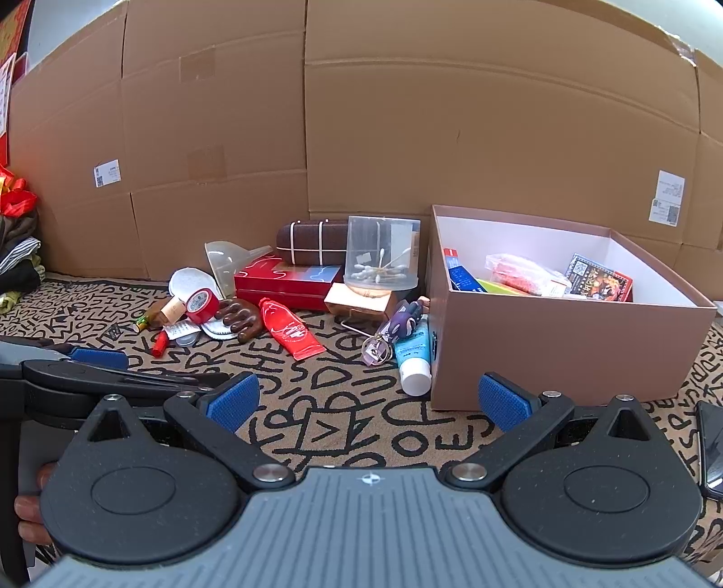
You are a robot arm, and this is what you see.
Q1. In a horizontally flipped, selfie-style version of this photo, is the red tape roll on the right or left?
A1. Right

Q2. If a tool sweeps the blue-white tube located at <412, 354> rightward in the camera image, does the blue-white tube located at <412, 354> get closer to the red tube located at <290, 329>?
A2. No

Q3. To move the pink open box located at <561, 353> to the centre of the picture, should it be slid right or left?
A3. Left

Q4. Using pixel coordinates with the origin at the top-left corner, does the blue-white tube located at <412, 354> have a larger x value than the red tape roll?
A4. Yes

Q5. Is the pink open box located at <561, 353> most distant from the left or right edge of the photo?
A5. Left

